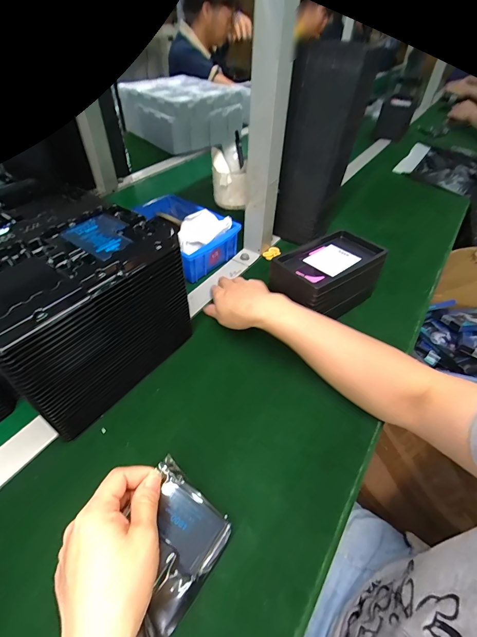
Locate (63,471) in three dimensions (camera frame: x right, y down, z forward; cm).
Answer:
(-18.5, 16.1, 32.9)

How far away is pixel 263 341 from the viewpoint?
413 mm

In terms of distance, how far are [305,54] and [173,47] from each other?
152.7 centimetres

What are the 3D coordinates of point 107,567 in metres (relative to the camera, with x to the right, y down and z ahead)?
(-0.088, 0.166, 0.208)

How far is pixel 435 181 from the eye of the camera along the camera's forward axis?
34.09 inches

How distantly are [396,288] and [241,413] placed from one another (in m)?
0.352

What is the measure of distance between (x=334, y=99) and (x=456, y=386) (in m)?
0.455

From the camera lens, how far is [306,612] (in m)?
0.257

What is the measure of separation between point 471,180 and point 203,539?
1.069 meters

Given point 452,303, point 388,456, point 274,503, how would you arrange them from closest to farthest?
point 274,503 → point 388,456 → point 452,303

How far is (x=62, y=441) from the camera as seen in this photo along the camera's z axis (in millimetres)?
352

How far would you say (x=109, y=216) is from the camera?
393mm

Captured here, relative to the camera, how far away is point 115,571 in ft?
0.681

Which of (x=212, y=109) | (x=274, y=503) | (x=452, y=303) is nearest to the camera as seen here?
(x=274, y=503)

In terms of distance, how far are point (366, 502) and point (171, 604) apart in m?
0.509

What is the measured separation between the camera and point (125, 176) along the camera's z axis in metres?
0.864

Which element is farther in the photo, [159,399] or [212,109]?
[212,109]

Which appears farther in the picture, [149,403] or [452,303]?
[452,303]

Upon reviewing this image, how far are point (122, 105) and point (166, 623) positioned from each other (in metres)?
1.396

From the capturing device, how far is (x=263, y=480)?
0.331 meters

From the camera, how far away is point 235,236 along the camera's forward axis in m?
0.591

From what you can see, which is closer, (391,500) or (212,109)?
(391,500)

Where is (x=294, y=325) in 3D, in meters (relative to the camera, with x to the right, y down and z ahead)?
(0.068, 0.008, 0.377)
